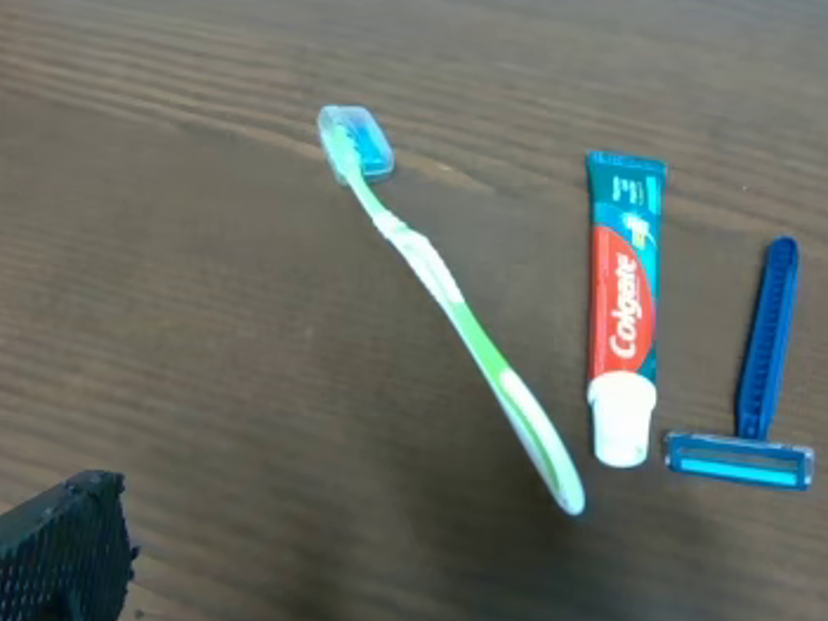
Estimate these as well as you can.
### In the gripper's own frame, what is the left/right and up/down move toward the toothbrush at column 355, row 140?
51 mm left / 32 mm down

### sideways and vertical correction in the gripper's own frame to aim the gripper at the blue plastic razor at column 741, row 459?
84 mm right / 97 mm down

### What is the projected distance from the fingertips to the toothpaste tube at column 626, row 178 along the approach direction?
Around 230 mm

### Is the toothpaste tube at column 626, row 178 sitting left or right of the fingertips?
Right

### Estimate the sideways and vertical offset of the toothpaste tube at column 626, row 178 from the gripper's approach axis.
63 mm right / 47 mm down

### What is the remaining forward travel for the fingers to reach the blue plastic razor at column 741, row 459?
Around 116 mm

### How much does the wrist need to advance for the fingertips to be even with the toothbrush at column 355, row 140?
Around 232 mm

